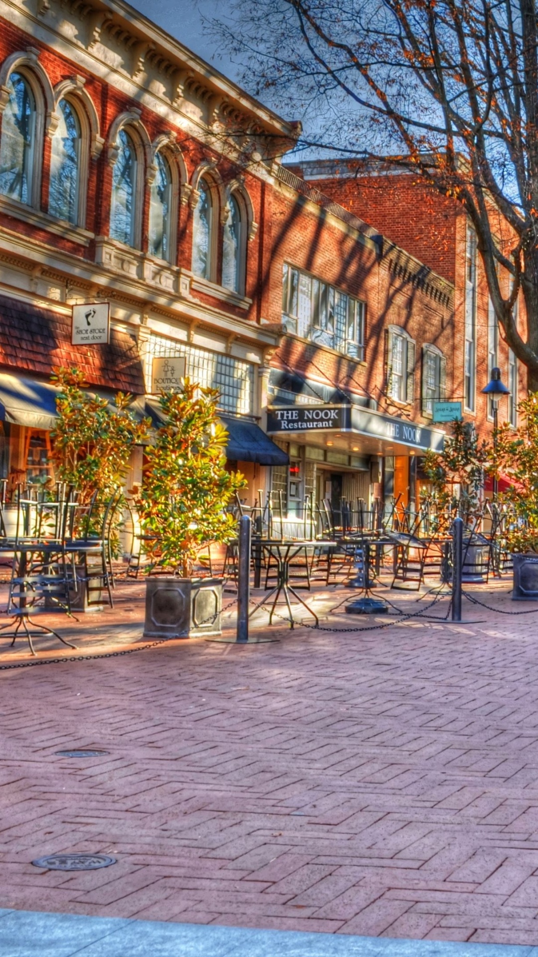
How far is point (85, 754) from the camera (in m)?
5.844
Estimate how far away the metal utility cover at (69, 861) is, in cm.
410.9
